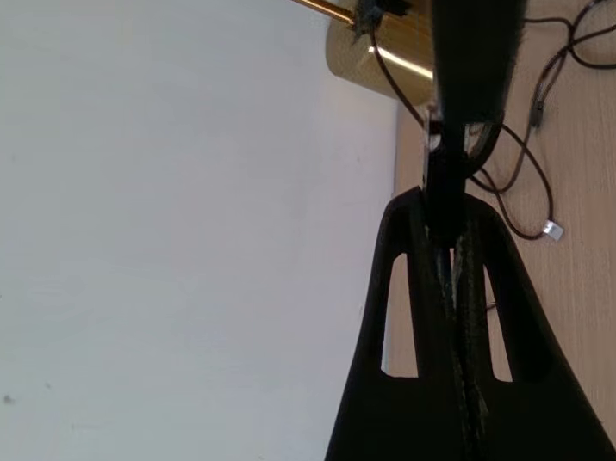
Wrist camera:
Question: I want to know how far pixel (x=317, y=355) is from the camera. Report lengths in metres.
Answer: 0.544 m.

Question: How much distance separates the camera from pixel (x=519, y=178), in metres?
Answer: 0.469 m.

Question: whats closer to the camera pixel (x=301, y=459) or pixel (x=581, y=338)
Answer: Pixel (x=581, y=338).

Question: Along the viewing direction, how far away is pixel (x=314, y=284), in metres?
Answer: 0.559 m.

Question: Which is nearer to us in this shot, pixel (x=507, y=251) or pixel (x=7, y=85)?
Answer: Pixel (x=507, y=251).

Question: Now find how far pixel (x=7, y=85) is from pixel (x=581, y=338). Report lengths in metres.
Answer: 0.479 m.

